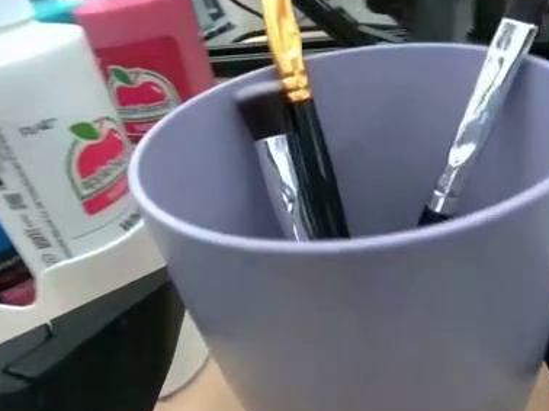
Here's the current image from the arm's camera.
If the gripper's shell got scuffed by the red bottle seen at (145, 31), which side, left or right in the camera's view, would the scuff least likely be on? Return JSON. Answer: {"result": "right"}
If this image were split down the middle into two tiles, which tile would hold the red bottle seen at (145, 31), left or right? Return JSON. Answer: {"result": "left"}
Measuring the gap starting at the white bottle seen at (15, 127) and ending at the gripper, which direction would the ruler point, from the camera's view, right or left? Return JSON. Answer: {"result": "right"}
If the image were mirrored left-to-right, which side would the white bottle seen at (15, 127) be on relative to the orange-handled brush seen at (285, 34), right or left? Return JSON. Answer: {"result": "right"}
